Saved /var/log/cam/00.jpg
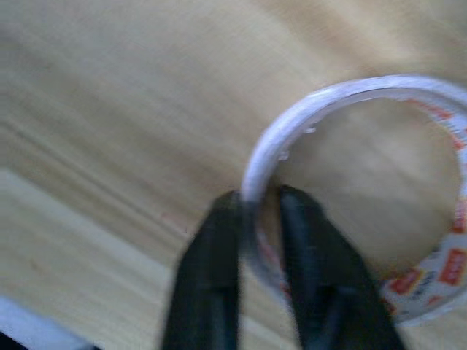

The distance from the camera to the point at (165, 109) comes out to 98 mm.
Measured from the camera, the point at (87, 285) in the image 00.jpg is 123 mm away.
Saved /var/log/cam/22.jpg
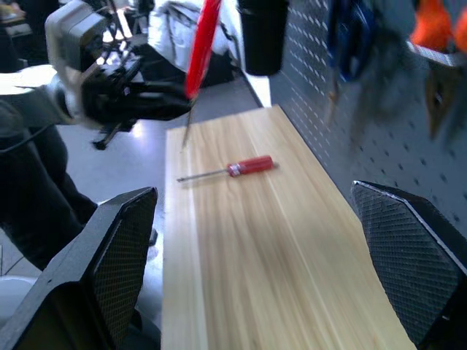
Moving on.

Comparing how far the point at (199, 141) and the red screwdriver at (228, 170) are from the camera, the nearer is the red screwdriver at (228, 170).
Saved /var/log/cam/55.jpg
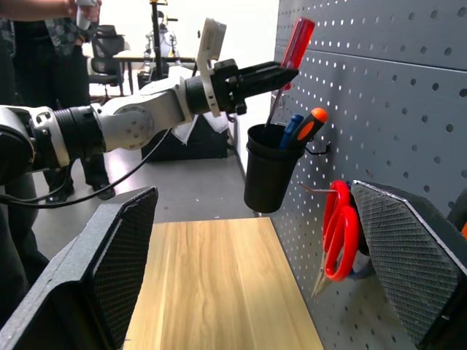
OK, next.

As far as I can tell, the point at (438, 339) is 67 mm from the camera.
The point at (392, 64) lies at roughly 263 mm from the camera.
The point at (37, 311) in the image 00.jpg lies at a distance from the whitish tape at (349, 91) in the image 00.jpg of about 157 mm.
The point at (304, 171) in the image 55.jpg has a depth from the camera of 507 mm.
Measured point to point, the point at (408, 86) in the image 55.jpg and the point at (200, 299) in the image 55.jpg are 419 mm apart.
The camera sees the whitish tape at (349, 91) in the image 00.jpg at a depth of 90 mm.
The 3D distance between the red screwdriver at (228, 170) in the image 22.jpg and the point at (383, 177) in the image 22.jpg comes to 273 mm.
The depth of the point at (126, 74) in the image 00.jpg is 95 mm.
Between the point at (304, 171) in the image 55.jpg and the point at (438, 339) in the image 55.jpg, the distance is 450 mm.
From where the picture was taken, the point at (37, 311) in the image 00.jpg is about 128 mm away.
